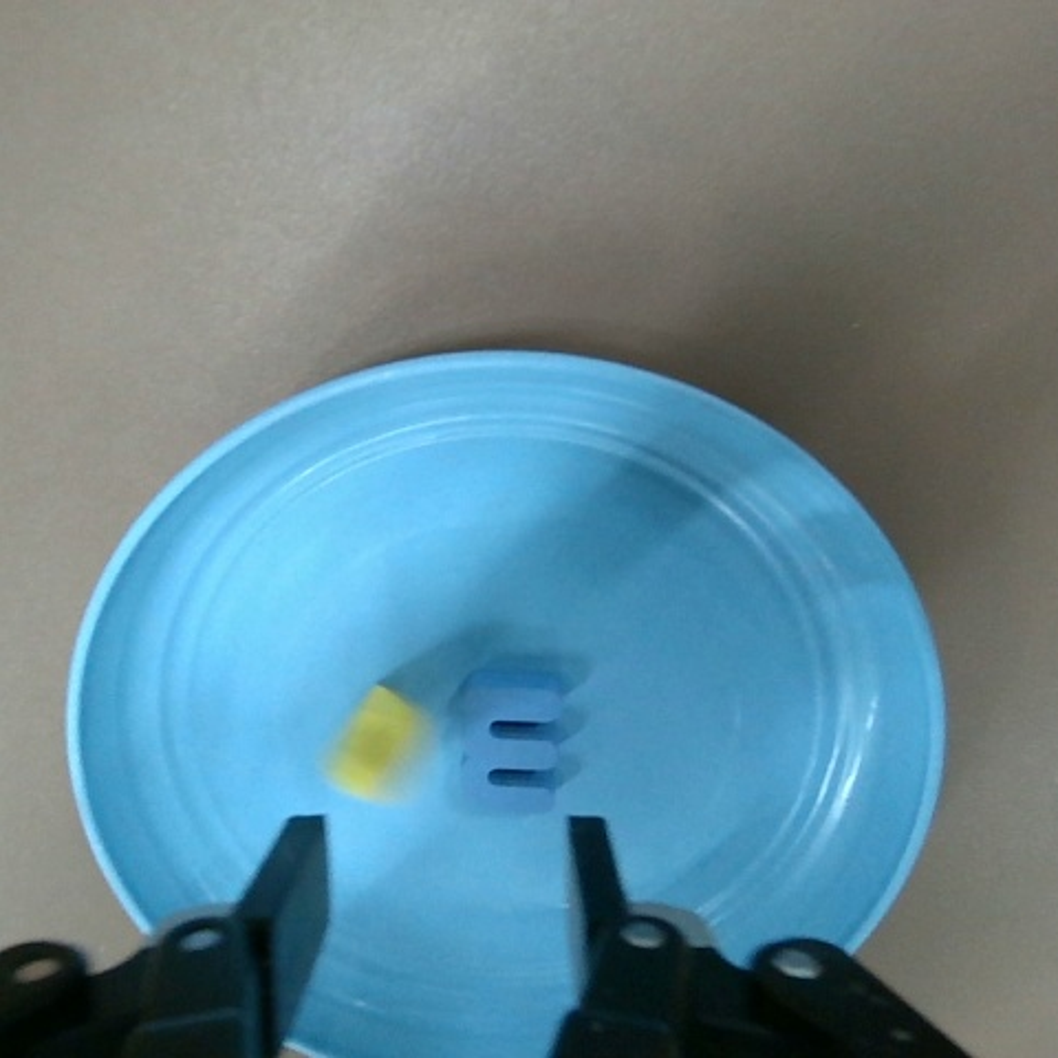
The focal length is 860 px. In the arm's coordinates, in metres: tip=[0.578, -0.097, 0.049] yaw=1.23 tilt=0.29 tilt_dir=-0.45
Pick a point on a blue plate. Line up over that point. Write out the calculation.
Blue plate: at (713, 530)
Spot straight below the gripper: (460, 730)
Offset right in the image ≈ 0.058 m
Offset up in the image ≈ 0.050 m
Image right, in the arm's axes = (cos(yaw), sin(yaw)) = (cos(1.23), sin(1.23)) = (0.334, 0.942)
Image up, in the arm's axes = (-sin(yaw), cos(yaw)) = (-0.942, 0.334)
Move = offset right × image right + offset up × image up = 0.058 × (0.334, 0.942) + 0.050 × (-0.942, 0.334) = (-0.028, 0.071) m
Goal = tip + move = (0.578, -0.097) + (-0.028, 0.071) = (0.550, -0.026) m
Length of the move = √((-0.028)² + 0.071²) = 0.076 m
Lined up already (within 0.02 m)? 0.076 ≥ 0.02, so no
